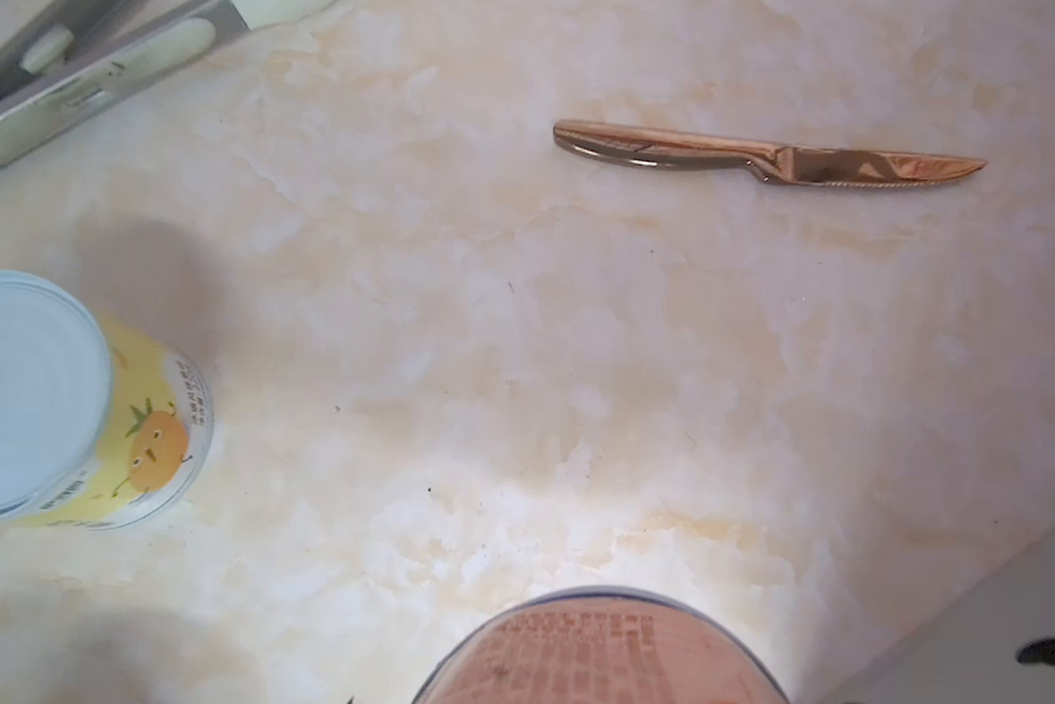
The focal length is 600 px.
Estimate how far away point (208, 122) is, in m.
0.272
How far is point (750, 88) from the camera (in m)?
0.303
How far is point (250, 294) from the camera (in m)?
0.258
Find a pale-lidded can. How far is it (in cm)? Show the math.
Pixel: (20, 413)
Edge pixels: (22, 525), (31, 275)
Size in the image = √((31 - 22)² + (525 - 275)²) = 250 px
Real size ≈ 7.4 cm
Depth = focal length · real size / size in the image = 600 · 7.4 / 250 = 17.8 cm
